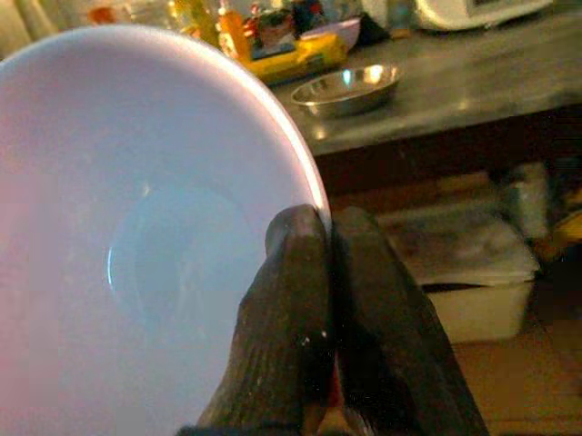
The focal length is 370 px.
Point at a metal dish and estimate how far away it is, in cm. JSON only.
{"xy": [352, 85], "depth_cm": 53.0}
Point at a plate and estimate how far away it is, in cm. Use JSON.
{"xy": [152, 159], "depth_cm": 13.5}
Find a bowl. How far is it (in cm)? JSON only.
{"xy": [346, 29], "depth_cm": 84.9}
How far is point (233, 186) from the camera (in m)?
0.12
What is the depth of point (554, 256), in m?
0.84
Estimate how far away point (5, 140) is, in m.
0.12
